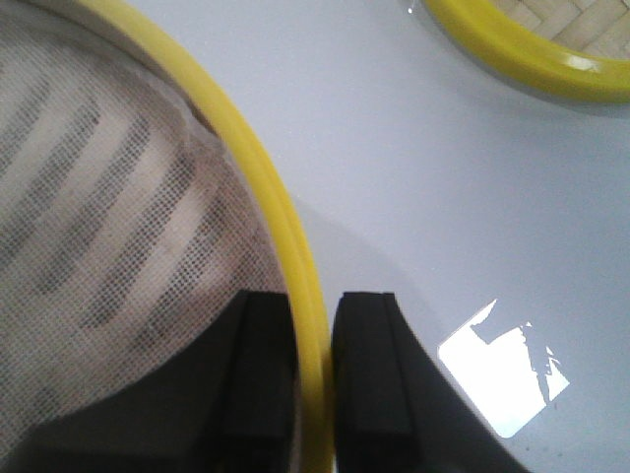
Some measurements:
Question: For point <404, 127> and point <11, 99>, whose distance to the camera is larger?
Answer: Point <404, 127> is further away.

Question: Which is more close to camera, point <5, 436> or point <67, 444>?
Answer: It's point <67, 444>.

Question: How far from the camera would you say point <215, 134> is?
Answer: Around 14.5 cm.

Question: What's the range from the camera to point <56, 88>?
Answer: Maybe 15.0 cm.

